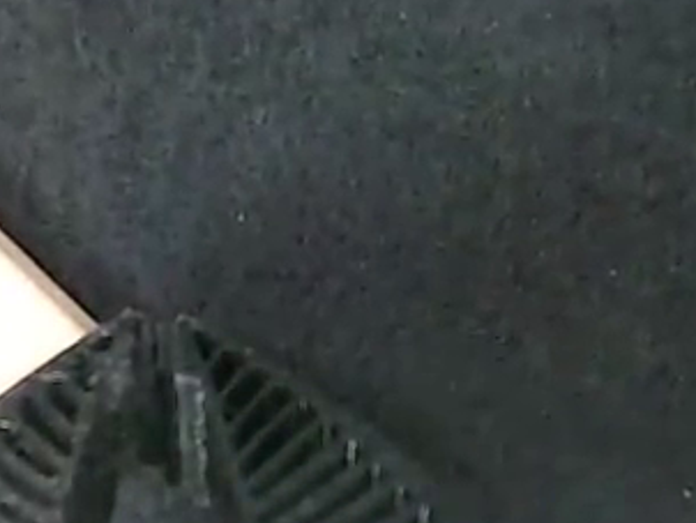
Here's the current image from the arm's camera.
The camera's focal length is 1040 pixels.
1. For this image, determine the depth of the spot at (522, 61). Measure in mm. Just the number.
130
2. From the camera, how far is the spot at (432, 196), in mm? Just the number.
132
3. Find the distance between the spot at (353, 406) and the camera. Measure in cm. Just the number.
13.6
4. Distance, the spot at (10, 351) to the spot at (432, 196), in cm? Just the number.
5.5
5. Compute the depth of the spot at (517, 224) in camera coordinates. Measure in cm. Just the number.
13.3
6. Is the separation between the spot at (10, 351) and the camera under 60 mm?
No.
